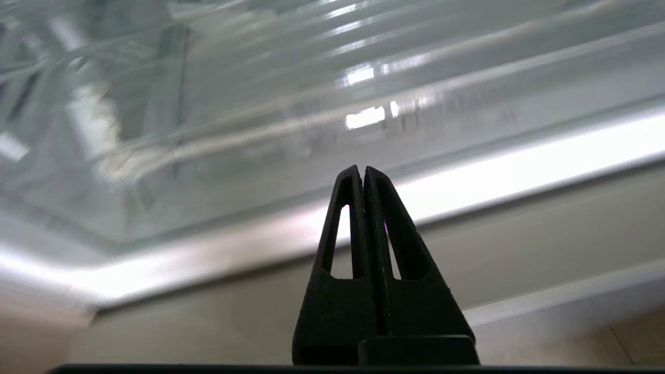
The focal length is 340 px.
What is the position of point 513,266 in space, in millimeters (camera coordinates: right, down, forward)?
(115, 50, 214)

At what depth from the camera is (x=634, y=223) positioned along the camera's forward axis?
221 mm

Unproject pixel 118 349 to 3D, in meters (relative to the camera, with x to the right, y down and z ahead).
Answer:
(-0.146, 0.109, 0.228)

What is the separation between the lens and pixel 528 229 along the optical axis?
0.22 meters

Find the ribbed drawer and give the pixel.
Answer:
(260, 104)

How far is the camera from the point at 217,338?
0.23 meters

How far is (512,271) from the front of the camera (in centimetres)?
21.2

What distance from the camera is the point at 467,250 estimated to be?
0.22 m

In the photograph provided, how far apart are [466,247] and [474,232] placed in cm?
1.2

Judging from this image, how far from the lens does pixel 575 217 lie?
224 millimetres

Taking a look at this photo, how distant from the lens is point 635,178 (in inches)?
9.18

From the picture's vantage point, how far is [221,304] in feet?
0.79
